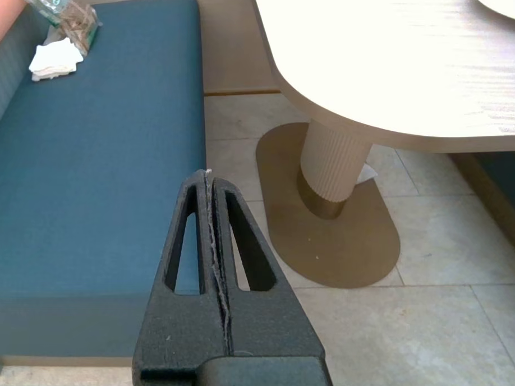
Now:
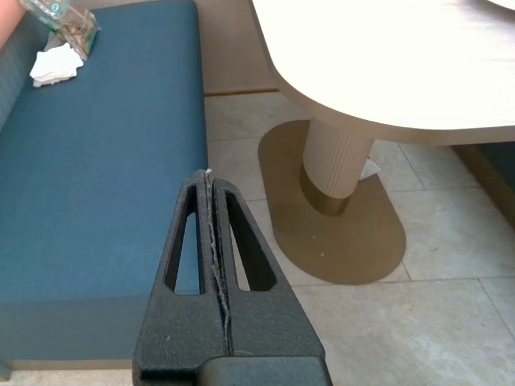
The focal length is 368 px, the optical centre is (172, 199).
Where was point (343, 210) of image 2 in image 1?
[339, 214]
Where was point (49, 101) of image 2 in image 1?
[47, 96]
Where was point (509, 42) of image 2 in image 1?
[510, 51]
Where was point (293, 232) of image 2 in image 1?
[289, 234]
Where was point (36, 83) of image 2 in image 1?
[35, 77]
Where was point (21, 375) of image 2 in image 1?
[12, 370]
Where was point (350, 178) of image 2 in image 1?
[347, 182]
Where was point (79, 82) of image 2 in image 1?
[79, 78]
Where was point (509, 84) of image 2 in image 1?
[508, 93]
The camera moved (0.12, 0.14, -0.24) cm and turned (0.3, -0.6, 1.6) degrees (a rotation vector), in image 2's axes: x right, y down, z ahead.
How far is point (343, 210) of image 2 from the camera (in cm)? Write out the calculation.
Same point in image 1: (339, 214)
Lens distortion: small
With the camera's turn undone = (339, 214) rotated by (-0.3, 0.6, -1.6) degrees = (344, 211)
Disparity in x = 344 − 343 = 1 px, too small to triangulate
Estimated depth ≈ 117.6 cm
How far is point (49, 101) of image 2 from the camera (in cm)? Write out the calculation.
Same point in image 1: (47, 96)
Lens distortion: small
With the camera's turn undone = (47, 96) rotated by (-0.3, 0.6, -1.6) degrees = (49, 102)
Disparity in y = 102 − 101 = 1 px, too small to triangulate
Estimated depth ≈ 96.9 cm
